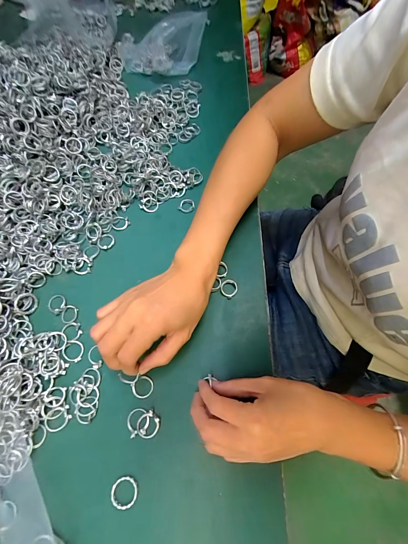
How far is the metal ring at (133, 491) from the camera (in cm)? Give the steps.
Endpoints: (124, 475), (124, 510)
Physical span ~ 3.2 cm
Span in pixels = 510 - 475 = 35 px
Focal length ~ 270 px
Distance from the camera = focal length * physical span / span in pixels = 270 * 3.2 / 35 = 24.7 cm
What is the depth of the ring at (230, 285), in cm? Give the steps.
Endpoints: (228, 278), (228, 299)
Physical span ~ 2.4 cm
Span in pixels = 299 - 278 = 21 px
Distance from the camera = focal length * physical span / span in pixels = 270 * 2.4 / 21 = 30.9 cm
